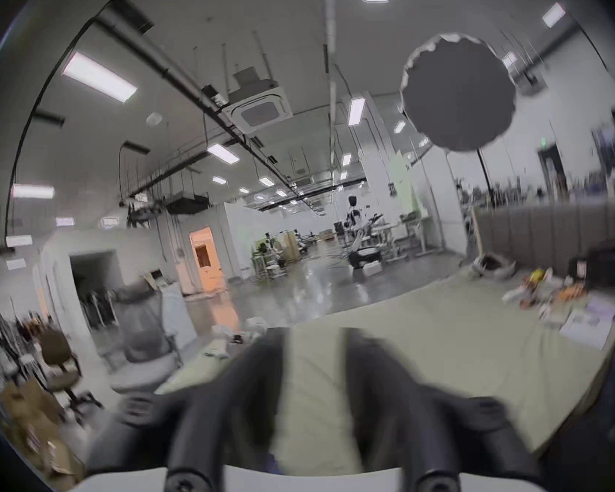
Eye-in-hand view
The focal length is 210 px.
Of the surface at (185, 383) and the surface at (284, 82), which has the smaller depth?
The surface at (185, 383)
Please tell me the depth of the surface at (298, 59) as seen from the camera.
~3.76 m
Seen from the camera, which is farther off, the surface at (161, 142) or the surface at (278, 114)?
The surface at (161, 142)
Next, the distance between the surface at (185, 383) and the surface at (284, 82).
~6.40 m
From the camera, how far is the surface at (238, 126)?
~3.28 m
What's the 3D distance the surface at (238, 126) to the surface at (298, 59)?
~2.64 m
